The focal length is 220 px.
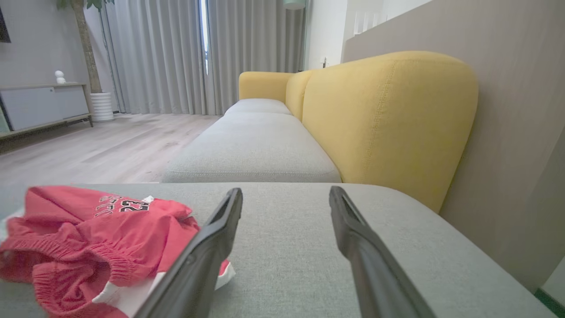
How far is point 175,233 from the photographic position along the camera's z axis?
21.6cm

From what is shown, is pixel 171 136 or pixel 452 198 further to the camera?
pixel 171 136

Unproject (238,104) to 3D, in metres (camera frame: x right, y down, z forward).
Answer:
(-0.443, -0.725, 2.171)

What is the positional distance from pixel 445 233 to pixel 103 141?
263.8 cm

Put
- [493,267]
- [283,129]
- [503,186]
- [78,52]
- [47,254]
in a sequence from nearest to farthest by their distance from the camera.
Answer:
[47,254], [493,267], [503,186], [283,129], [78,52]

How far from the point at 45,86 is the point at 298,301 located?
2946mm

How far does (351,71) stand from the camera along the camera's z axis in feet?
2.480

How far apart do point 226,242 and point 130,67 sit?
14.040ft

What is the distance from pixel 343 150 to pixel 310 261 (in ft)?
1.734

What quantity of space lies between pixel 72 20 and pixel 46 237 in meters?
3.845

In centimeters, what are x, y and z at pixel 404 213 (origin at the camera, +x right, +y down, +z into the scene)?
(22.4, 6.8, 40.0)

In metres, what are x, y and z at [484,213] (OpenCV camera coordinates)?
(0.542, 0.099, 0.566)

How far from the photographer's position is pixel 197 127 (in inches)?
104.37

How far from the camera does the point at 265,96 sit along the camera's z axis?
2.733 meters

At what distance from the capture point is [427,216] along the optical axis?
0.408 metres

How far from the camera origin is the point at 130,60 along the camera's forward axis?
126.81 inches

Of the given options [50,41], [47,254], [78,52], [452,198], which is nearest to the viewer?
[47,254]

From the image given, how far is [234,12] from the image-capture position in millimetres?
3104

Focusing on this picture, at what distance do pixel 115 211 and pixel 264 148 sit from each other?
0.528 meters

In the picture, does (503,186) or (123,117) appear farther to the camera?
(123,117)

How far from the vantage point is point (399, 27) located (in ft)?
3.155

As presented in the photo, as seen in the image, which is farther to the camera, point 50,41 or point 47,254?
point 50,41

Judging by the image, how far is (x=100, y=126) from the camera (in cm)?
253.4
